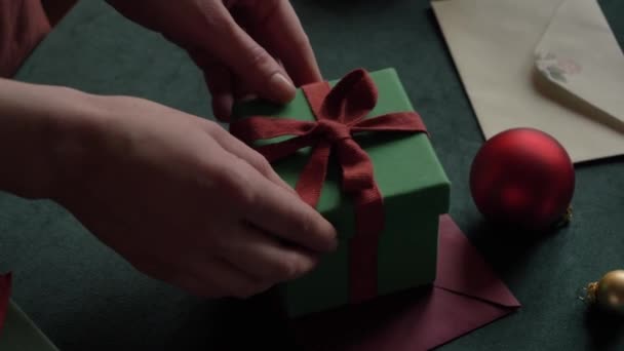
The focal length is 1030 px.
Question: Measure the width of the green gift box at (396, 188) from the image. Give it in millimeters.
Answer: Approximately 87mm.

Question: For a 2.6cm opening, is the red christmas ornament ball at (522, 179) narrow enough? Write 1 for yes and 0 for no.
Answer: 0

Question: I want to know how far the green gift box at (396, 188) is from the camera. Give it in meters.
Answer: Approximately 0.543m.

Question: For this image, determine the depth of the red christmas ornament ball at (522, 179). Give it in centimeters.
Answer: Approximately 59.2cm.

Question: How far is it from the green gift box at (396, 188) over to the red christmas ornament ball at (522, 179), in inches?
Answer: Approximately 3.6in.

